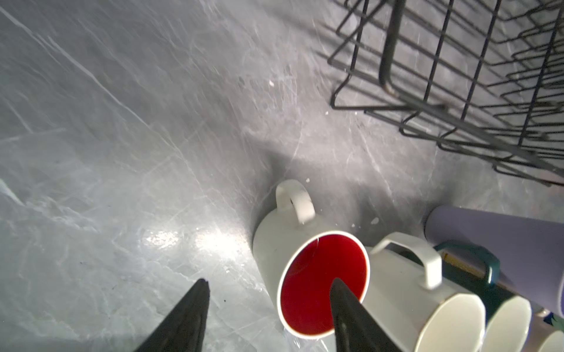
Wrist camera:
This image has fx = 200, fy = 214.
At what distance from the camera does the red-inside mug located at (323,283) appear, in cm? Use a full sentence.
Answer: The distance from the camera to the red-inside mug located at (323,283) is 19.2 centimetres.
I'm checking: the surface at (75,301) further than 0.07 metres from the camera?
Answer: Yes.
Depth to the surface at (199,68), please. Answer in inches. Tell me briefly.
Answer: The depth of the surface at (199,68) is 6.8 inches.
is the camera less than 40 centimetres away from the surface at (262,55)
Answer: Yes.
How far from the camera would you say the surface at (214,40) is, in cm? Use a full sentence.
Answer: In camera coordinates, the surface at (214,40) has a depth of 17.4 centimetres.
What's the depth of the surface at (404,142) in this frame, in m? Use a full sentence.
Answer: From the lens, the surface at (404,142) is about 0.259 metres away.
